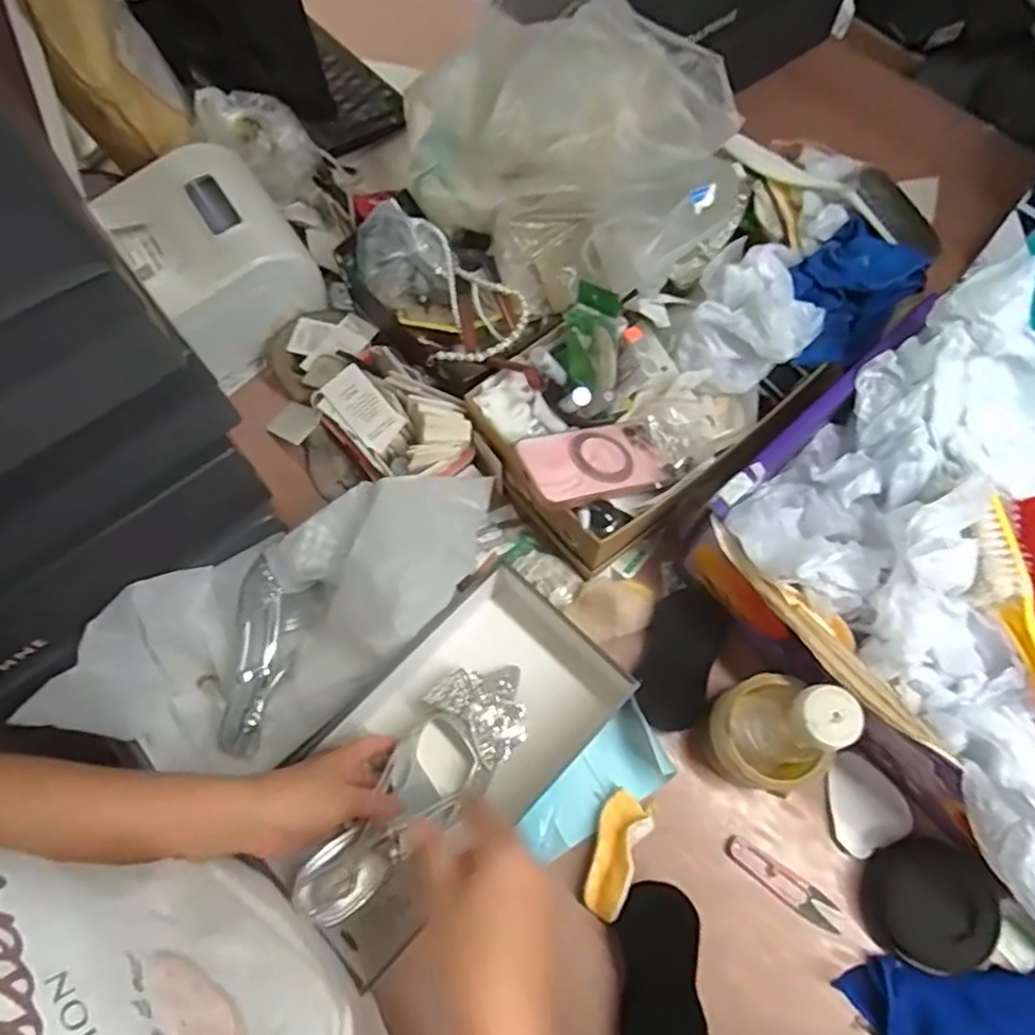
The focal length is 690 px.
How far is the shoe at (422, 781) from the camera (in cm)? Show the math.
Opposite edges: (517, 665), (315, 923)
Actual span across the view ≈ 26.6 cm
Span in pixels = √((517 - 315)² + (923 - 665)²) = 328 px
Depth = focal length × actual span / span in pixels = 690 × 26.6 / 328 = 56.0 cm
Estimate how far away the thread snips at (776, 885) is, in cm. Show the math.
Opposite edges: (724, 849), (839, 929)
Actual span across the view ≈ 11.6 cm
Span in pixels = √((839 - 724)² + (929 - 849)²) = 140 px
Depth = focal length × actual span / span in pixels = 690 × 11.6 / 140 = 57.2 cm
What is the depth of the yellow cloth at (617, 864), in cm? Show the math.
Opposite edges: (635, 798), (591, 913)
Actual span across the view ≈ 10.3 cm
Span in pixels = √((635 - 591)² + (913 - 798)²) = 123 px
Depth = focal length × actual span / span in pixels = 690 × 10.3 / 123 = 57.8 cm
